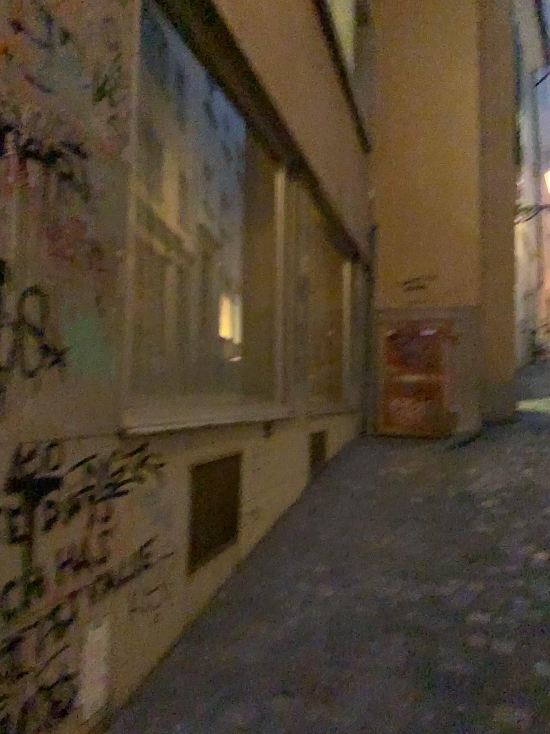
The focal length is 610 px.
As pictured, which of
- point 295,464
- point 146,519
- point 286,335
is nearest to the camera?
point 146,519

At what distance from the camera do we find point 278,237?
3.96 meters

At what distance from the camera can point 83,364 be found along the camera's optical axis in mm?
1640

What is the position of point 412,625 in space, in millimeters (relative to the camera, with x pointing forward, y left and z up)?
(2311, -524, -1005)

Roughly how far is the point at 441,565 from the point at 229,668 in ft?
4.07

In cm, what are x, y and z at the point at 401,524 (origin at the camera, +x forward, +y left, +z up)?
(342, -71, -93)

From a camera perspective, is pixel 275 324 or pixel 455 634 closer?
pixel 455 634

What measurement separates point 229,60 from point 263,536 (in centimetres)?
243

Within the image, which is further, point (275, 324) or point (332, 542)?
point (275, 324)

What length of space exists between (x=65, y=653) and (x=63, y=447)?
540mm

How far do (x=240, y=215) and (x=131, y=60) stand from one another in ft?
5.88

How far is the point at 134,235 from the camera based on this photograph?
237cm

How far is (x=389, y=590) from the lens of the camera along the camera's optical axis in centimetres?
260

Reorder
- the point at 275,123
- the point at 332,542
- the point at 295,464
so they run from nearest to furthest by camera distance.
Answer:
the point at 332,542 → the point at 275,123 → the point at 295,464

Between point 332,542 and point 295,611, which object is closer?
point 295,611

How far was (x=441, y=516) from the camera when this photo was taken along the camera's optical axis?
353 cm

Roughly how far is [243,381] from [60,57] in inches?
86.9

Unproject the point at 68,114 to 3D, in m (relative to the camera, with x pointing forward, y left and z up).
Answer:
(1.58, 0.53, 0.63)

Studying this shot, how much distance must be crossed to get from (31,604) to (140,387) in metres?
0.90

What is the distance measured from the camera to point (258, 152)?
3.68m

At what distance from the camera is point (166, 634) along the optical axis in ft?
7.02

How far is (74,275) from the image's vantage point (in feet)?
5.54

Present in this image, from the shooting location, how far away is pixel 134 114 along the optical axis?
6.15 ft
